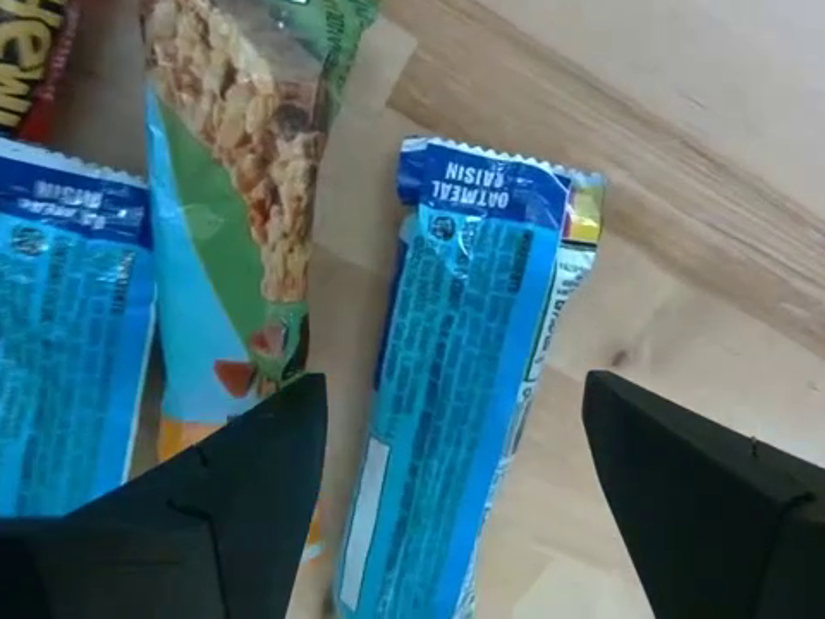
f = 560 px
- Cam-frame gripper up/down to face the blue bar located at <461, 327>: up
- TCP correction for the green bar located at <220, 189>: left: 0.040 m, up: 0.042 m
- the blue bar located at <461, 327> left-right offset relative to the gripper: left: 0.002 m
